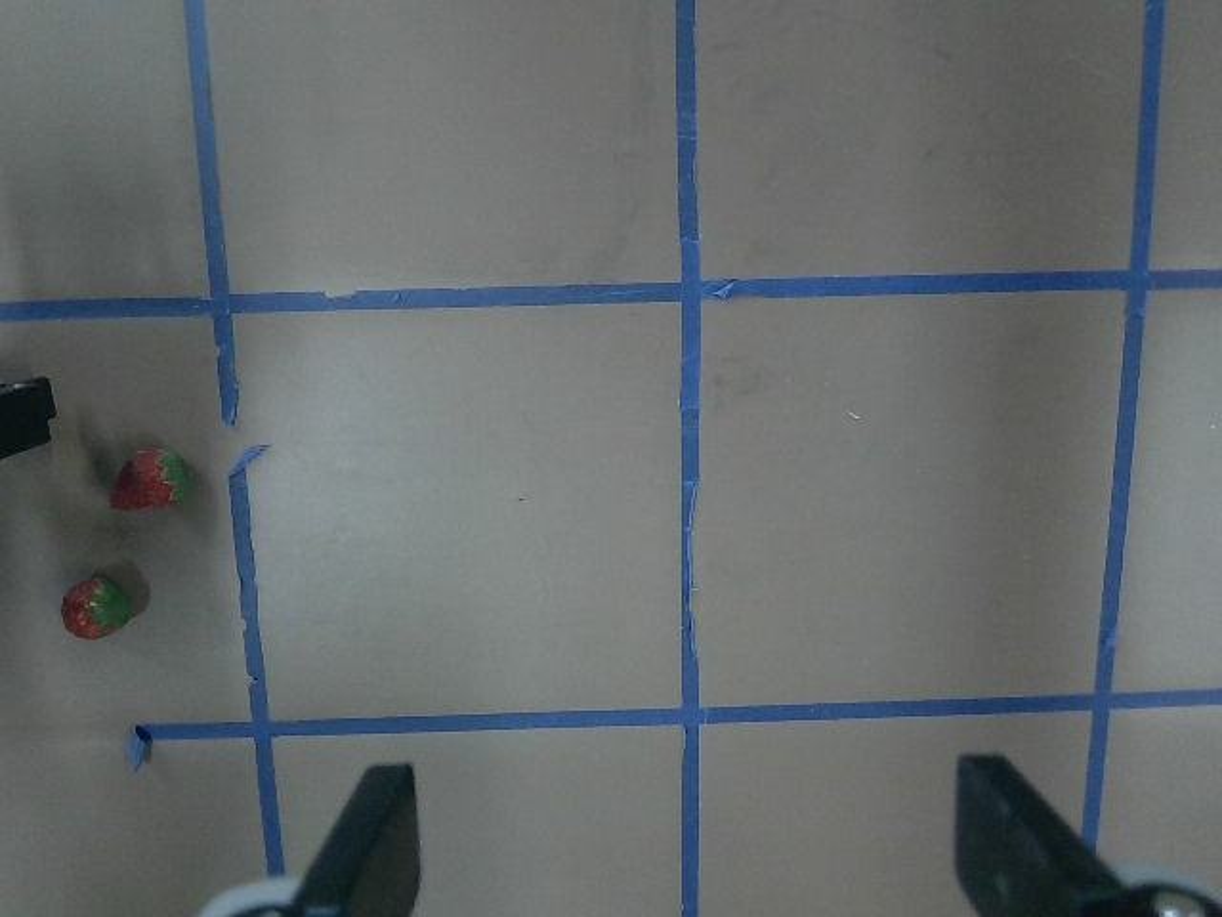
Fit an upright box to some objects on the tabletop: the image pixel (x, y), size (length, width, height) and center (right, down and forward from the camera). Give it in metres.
- red strawberry: [157, 478]; [0.035, 0.028, 0.029]; [-0.238, 0.009, 0.463] m
- red strawberry: [96, 608]; [0.029, 0.028, 0.028]; [-0.274, 0.078, 0.476] m

